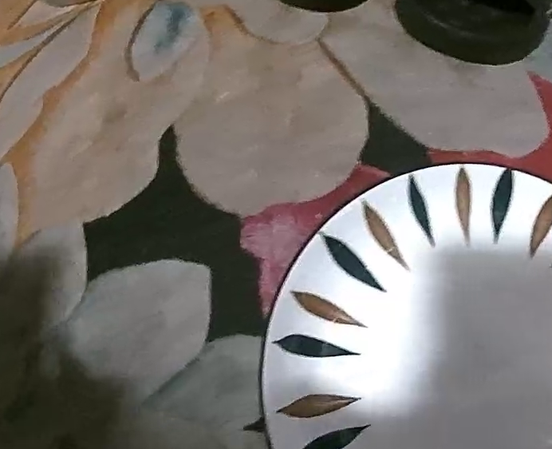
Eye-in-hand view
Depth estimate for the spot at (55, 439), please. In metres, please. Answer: 0.225 m
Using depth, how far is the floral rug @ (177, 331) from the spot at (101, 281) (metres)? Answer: 0.052 m
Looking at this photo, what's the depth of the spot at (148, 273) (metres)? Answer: 0.250 m
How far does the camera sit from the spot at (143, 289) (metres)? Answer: 0.247 m
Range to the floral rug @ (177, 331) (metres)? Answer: 0.238 m
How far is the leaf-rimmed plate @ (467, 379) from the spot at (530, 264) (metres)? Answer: 0.068 m
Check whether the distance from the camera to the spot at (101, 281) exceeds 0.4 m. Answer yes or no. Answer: no
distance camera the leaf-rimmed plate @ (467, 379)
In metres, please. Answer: 0.211 m
